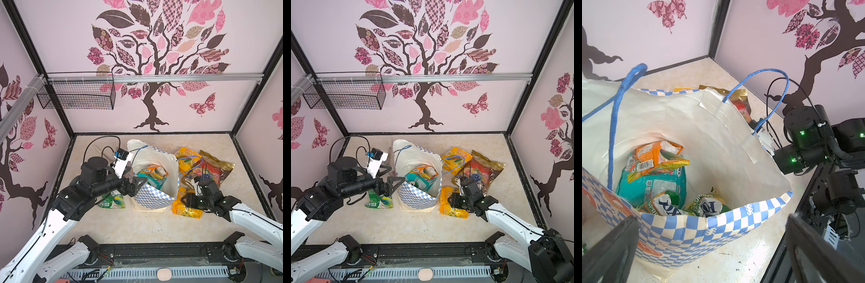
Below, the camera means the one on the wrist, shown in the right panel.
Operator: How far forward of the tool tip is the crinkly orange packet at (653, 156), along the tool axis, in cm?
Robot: About 23.3 centimetres.
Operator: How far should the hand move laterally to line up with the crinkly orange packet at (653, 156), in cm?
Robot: About 12.3 centimetres left.
